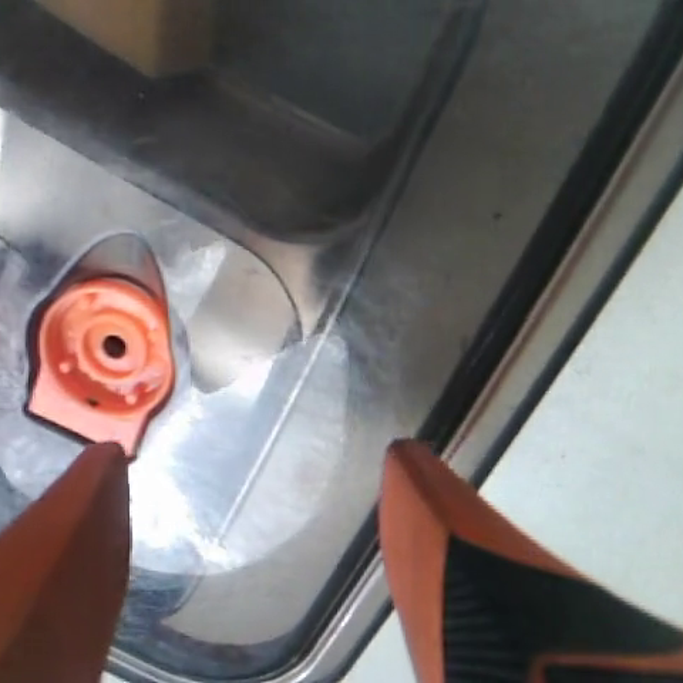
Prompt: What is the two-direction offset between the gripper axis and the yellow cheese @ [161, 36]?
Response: Left: 1.0 in, up: 2.9 in.

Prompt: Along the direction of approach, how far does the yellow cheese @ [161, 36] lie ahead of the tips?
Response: About 3.9 in.

